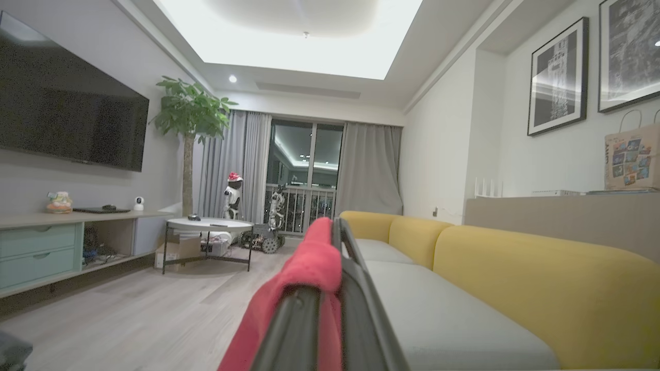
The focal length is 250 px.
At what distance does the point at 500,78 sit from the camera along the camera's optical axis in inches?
87.91

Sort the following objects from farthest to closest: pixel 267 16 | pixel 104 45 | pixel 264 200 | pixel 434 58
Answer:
pixel 264 200
pixel 434 58
pixel 267 16
pixel 104 45

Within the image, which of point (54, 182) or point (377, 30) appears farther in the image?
point (377, 30)

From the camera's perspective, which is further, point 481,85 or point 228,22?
point 228,22

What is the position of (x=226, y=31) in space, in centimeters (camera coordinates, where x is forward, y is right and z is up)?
(269.9, -108.9, 162.8)

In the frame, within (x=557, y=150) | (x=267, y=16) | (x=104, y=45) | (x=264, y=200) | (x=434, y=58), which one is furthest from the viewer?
(x=264, y=200)

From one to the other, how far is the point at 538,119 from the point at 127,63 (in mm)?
3381

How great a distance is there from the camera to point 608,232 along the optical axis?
38.59 inches

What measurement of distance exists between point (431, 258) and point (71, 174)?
2734 mm

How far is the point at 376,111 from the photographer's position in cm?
411.0

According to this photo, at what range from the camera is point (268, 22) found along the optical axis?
2.52 metres

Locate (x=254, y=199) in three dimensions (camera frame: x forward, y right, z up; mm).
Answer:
(3962, -1153, -211)

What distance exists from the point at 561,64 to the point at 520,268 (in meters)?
1.47

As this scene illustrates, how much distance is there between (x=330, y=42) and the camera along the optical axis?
2723 mm

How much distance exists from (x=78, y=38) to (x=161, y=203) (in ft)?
5.42

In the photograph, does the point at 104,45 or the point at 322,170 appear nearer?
the point at 104,45

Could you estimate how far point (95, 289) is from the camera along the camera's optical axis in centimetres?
178.0

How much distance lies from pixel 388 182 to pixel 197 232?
2.66 m

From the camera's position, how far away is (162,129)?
8.937ft

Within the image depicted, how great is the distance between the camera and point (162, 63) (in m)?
2.72

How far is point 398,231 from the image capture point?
278.6cm

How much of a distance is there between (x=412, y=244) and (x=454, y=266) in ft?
2.28

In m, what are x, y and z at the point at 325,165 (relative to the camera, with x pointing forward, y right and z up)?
(4.336, -0.068, 0.331)
